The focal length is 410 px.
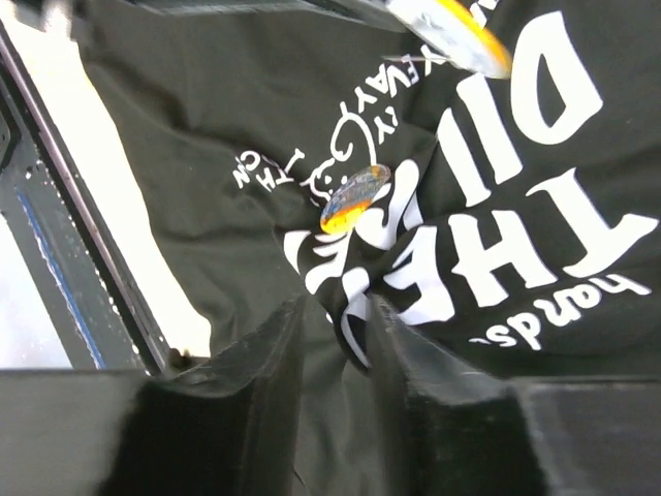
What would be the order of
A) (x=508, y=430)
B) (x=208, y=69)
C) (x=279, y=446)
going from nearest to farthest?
(x=508, y=430) → (x=279, y=446) → (x=208, y=69)

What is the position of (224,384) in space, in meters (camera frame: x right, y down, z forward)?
(-0.019, 0.022, 0.068)

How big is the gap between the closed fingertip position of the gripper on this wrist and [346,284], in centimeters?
1.0

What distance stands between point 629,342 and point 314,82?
18.5cm

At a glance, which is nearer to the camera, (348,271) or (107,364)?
(348,271)

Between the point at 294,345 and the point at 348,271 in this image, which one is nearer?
the point at 294,345

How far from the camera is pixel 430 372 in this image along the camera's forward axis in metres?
0.08

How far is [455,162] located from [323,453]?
0.614 feet

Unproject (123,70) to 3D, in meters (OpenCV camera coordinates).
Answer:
(-0.159, -0.136, 0.297)

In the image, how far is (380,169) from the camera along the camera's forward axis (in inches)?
7.77

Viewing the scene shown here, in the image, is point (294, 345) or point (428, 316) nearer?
point (294, 345)

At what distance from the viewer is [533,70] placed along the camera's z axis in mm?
164

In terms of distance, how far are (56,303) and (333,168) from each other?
359mm

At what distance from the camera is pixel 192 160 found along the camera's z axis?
27.5 centimetres

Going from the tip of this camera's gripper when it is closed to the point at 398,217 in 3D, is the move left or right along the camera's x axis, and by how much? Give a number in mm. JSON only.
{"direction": "right", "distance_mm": 26}

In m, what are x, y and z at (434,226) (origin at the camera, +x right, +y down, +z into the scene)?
(0.040, -0.012, 0.172)

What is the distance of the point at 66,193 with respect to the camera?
38.4cm

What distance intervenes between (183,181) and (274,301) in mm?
109

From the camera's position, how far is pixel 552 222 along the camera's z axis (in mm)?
164

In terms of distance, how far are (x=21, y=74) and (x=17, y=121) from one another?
46 millimetres

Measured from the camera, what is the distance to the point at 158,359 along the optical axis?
0.34 metres

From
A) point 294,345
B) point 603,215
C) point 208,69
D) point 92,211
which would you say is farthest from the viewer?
point 92,211

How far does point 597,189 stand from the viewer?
156 mm

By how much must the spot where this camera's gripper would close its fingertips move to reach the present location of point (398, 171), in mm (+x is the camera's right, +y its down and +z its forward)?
(27, -54, 29)

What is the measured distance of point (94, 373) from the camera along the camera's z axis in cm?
3.4

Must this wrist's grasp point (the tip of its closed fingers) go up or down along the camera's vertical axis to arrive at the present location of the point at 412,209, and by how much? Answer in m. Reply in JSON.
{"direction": "up", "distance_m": 0.038}

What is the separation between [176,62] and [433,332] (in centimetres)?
24.6
